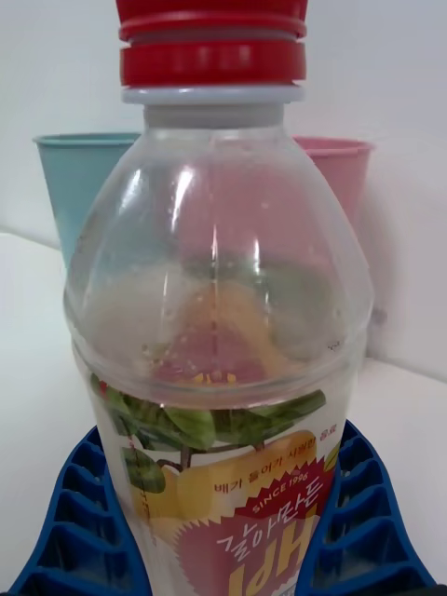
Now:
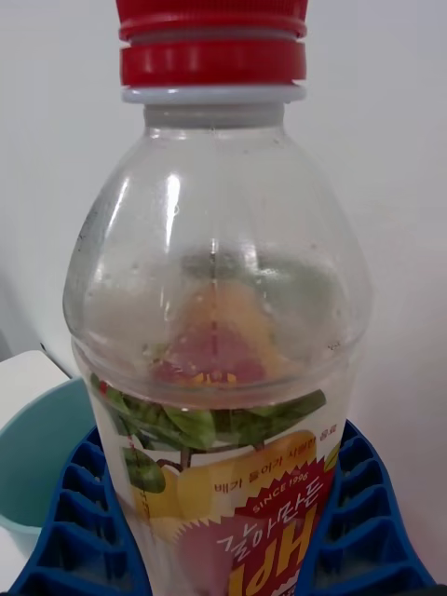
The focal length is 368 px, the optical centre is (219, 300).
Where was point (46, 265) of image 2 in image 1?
[28, 103]
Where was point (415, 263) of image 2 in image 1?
out of view
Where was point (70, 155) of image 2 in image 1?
out of view
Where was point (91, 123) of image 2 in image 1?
out of view
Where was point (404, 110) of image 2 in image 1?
out of view
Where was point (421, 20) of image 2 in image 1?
out of view
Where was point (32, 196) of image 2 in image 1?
[24, 18]
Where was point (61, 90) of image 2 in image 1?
out of view
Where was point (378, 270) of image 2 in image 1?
out of view
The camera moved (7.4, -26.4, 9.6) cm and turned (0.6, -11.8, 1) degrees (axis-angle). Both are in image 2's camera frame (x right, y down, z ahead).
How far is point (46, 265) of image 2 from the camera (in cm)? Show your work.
In image 1: (28, 103)
Lens distortion: too large to triangulate
Estimated depth ~ 56.1 cm
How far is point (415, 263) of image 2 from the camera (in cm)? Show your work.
In image 1: out of view, so can't triangulate
Estimated depth ~ 16.3 cm
